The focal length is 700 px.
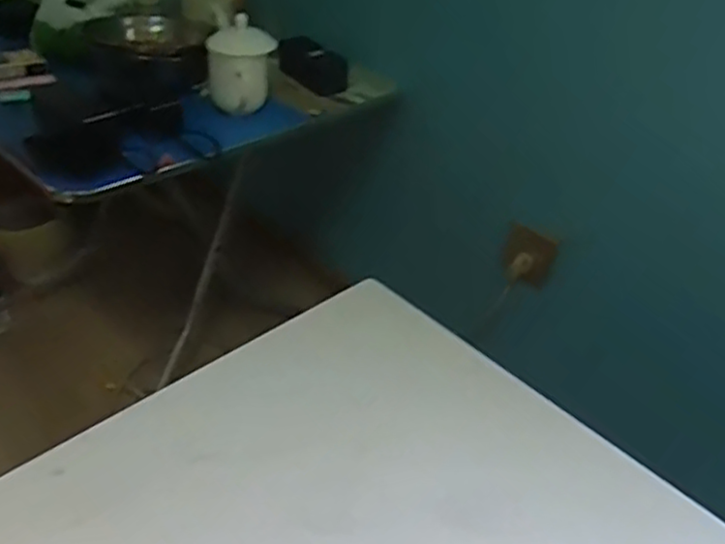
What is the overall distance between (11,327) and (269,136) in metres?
0.670

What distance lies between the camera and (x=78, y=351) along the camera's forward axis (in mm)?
1312

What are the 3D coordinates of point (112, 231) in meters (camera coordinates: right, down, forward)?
(-0.456, -0.073, 1.273)

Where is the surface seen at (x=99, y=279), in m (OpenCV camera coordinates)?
(-0.487, 0.013, 1.290)

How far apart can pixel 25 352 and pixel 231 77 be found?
2.381ft

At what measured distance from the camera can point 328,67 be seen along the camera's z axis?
108.7 centimetres

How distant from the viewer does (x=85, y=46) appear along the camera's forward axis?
108.7cm

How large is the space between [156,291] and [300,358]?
0.636 metres

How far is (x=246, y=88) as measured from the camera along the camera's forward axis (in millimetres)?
937

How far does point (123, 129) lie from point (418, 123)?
0.579 meters

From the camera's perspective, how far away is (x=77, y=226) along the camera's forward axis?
1360mm

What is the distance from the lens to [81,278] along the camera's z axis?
1.310 metres

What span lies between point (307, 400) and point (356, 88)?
0.605 metres

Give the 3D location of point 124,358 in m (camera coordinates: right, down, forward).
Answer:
(-0.444, 0.162, 1.301)

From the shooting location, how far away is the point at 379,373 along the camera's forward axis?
681 millimetres

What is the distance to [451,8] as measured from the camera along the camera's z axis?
1220 mm

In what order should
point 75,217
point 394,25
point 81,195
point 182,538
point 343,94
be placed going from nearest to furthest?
point 182,538 < point 81,195 < point 343,94 < point 394,25 < point 75,217

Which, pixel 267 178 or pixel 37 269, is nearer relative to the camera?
pixel 267 178

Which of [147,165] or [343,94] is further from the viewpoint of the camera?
[343,94]

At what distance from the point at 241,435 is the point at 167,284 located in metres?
0.674

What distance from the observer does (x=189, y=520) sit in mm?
567

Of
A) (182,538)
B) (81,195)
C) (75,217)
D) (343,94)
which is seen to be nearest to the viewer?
(182,538)

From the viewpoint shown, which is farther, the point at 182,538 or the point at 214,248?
the point at 214,248
